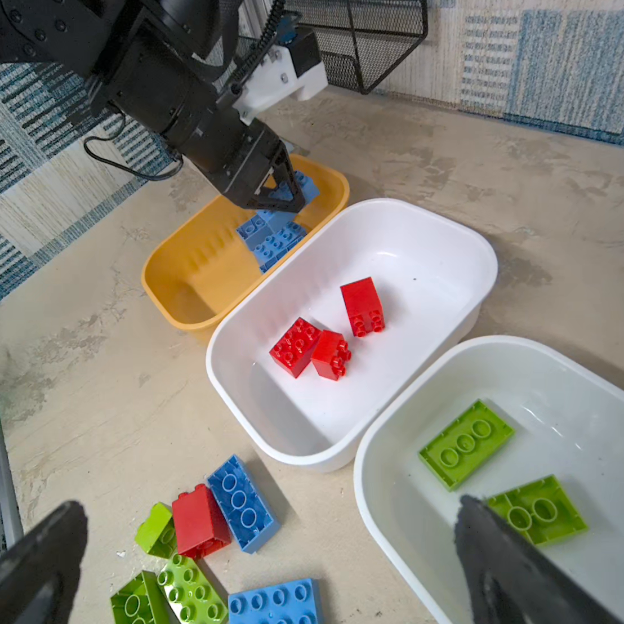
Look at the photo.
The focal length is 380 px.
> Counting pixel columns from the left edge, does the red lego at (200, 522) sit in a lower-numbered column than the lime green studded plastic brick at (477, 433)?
yes
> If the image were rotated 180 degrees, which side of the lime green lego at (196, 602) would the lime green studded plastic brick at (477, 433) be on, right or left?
left
